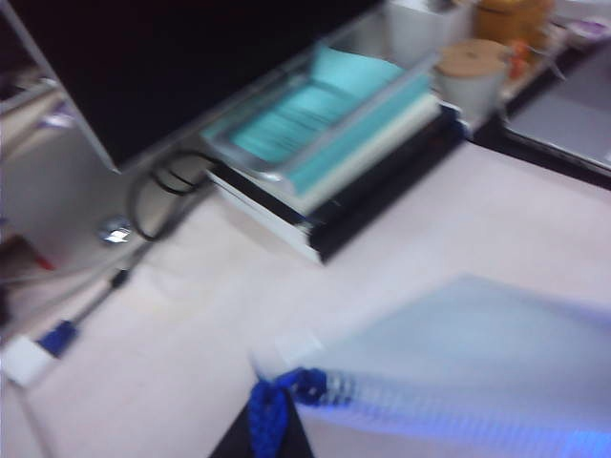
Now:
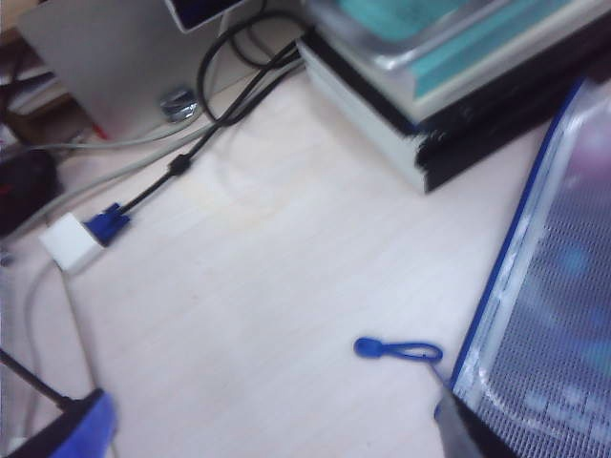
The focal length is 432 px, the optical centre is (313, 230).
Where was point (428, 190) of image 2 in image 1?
[323, 263]
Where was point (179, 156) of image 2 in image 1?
[119, 272]
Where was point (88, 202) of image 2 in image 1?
[38, 325]
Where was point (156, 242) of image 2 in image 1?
[103, 346]
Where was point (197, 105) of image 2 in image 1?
[130, 231]
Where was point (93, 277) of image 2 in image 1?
[47, 387]
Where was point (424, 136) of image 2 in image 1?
[312, 224]
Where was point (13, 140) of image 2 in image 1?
out of view
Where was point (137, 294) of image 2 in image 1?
[90, 393]
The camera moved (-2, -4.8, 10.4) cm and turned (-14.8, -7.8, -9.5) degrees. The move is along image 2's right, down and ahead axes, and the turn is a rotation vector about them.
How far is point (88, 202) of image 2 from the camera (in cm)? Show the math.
In image 1: (38, 325)
Lens distortion: small
With the camera's turn undone = (38, 325) rotated by (14.8, 7.8, 9.5) degrees = (115, 171)
Parallax in y = 171 − 202 = -31 px
Pixels from centre = 171 − 230 = -59 px
Depth = (focal length × move down − pixels from centre × move ahead) ÷ parallax = (432 × (-4.8) − (-59) × 10.4) ÷ (-31) = (-2073.6 − (-613.6)) ÷ (-31) = -1460 ÷ (-31) = 47.1 cm
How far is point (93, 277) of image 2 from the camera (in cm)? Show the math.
In image 1: (47, 387)
Lens distortion: small
With the camera's turn undone = (47, 387) rotated by (14.8, 7.8, 9.5) degrees = (121, 227)
Parallax in y = 227 − 277 = -50 px
Pixels from centre = 227 − 230 = -3 px
Depth = (focal length × move down − pixels from centre × move ahead) ÷ parallax = (432 × (-4.8) − (-3) × 10.4) ÷ (-50) = (-2073.6 − (-31.2)) ÷ (-50) = -2042.4 ÷ (-50) = 40.8 cm
